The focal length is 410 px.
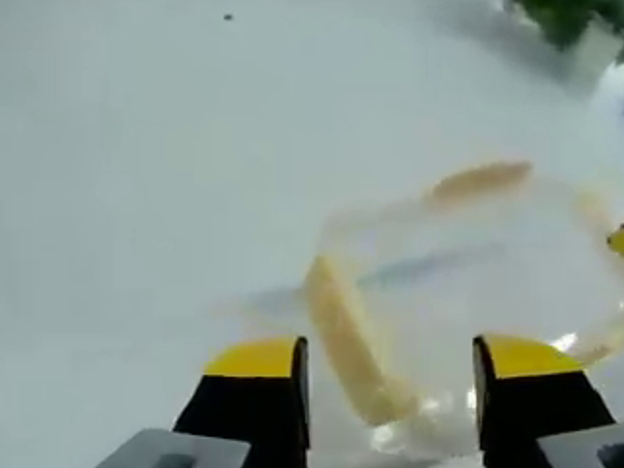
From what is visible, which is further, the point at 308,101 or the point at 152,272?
the point at 308,101

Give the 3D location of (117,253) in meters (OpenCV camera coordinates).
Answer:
(-0.105, 0.015, 0.206)

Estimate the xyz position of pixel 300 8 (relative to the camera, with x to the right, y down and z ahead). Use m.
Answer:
(-0.023, -0.280, 0.464)

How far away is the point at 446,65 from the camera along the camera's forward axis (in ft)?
1.502

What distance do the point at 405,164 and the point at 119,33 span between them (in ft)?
0.969

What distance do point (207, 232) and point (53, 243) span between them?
0.301 ft

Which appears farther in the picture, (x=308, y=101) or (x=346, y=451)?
(x=308, y=101)

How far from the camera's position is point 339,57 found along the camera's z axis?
400 mm

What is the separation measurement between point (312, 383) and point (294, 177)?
0.139m

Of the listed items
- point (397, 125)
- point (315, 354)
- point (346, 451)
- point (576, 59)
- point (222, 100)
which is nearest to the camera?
point (346, 451)

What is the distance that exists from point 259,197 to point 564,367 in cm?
20.6

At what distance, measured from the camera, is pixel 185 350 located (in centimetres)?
18.5

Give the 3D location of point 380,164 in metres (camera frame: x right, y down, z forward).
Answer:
(0.051, -0.052, 0.303)

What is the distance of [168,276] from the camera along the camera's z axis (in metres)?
0.207

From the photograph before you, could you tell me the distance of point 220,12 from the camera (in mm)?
408

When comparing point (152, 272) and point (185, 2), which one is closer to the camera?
point (152, 272)

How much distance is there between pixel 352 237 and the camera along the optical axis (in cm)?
24.9

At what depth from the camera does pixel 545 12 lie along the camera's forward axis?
0.530m

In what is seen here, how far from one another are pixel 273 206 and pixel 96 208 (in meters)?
0.109

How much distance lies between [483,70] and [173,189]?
0.439m

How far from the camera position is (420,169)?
31.0cm

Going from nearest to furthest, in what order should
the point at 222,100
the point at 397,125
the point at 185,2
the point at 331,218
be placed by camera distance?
1. the point at 331,218
2. the point at 222,100
3. the point at 397,125
4. the point at 185,2

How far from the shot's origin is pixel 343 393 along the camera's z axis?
0.613 feet
